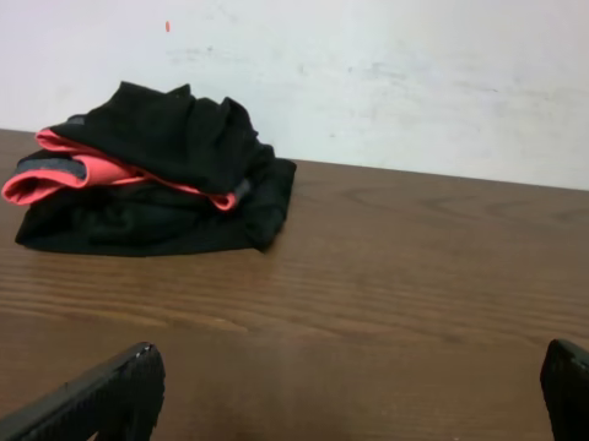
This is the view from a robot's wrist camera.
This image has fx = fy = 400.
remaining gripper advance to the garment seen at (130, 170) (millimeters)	263
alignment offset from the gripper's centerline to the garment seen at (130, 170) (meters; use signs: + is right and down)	(-0.19, 0.04)
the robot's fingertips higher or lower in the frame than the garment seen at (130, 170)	lower
